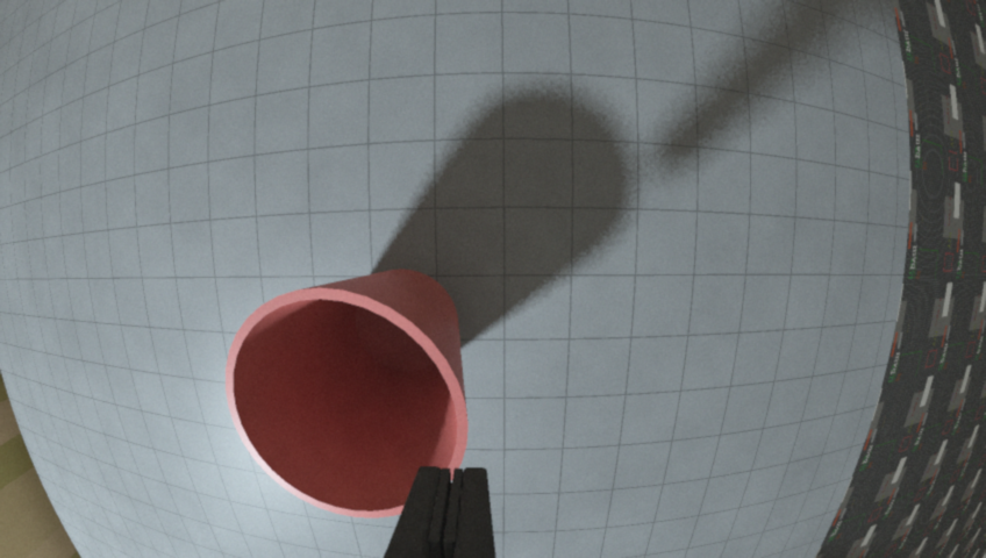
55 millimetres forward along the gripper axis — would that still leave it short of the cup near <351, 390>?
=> yes
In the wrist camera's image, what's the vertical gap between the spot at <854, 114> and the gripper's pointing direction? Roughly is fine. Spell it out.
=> one hundred thirty millimetres up
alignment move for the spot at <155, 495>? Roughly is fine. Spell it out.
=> two hundred sixty-three millimetres to the left, then one hundred forty-nine millimetres down
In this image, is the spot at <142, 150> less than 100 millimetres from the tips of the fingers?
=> no
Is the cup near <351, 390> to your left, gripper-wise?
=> yes
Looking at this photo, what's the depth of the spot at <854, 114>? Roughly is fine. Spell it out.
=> one hundred eighty-three millimetres
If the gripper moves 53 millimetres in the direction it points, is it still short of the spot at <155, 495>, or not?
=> yes
